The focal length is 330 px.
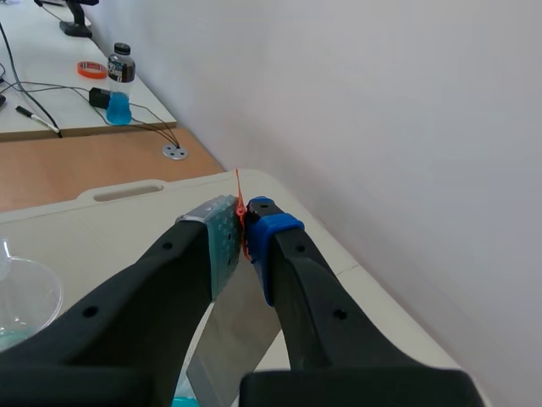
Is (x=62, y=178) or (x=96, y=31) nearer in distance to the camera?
(x=62, y=178)

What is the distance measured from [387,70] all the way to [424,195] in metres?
0.229

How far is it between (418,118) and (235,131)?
512 millimetres

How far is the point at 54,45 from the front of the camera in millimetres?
1199

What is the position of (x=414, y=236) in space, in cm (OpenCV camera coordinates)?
(25.8, 6.4, 61.5)

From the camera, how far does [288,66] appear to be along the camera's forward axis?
73.5cm

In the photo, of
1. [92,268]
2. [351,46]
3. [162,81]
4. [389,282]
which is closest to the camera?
[92,268]

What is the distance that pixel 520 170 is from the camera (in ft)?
1.558

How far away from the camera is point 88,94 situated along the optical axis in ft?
3.403

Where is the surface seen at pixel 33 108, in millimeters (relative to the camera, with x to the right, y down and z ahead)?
(-663, -253, 893)

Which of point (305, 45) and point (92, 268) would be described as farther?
point (305, 45)

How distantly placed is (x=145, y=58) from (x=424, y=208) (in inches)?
43.20

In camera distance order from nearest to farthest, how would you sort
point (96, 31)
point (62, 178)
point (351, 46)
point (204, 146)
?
point (351, 46)
point (62, 178)
point (204, 146)
point (96, 31)

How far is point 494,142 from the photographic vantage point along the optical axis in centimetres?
49.0

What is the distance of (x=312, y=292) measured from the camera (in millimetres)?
71

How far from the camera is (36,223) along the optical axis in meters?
0.401

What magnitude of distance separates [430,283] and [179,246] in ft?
2.050

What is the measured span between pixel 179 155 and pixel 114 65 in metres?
0.286

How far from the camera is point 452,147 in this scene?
53.4 cm

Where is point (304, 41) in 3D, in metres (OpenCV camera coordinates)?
(0.059, -0.334, 0.689)

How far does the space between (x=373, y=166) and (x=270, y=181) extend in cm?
20.3

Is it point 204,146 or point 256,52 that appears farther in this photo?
point 204,146

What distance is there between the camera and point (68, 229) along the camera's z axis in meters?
0.413
